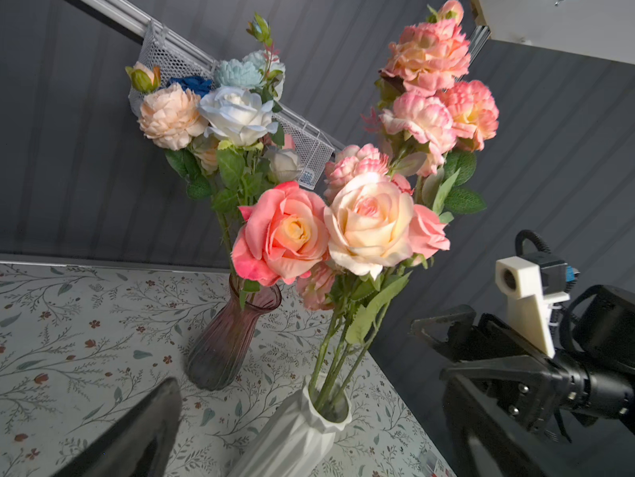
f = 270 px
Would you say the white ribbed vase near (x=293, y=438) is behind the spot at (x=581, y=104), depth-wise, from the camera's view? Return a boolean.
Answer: false
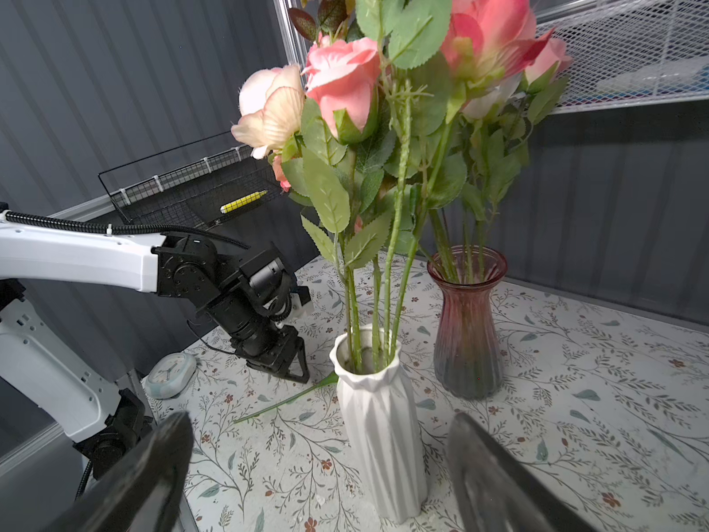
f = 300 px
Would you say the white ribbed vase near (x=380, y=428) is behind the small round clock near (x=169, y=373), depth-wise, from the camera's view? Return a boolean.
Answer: false
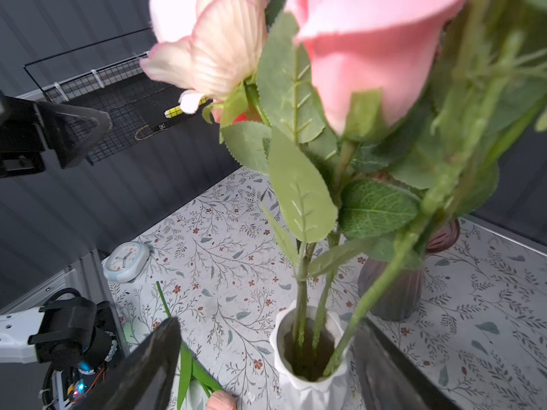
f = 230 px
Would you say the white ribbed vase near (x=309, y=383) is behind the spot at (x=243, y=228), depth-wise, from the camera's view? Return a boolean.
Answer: false
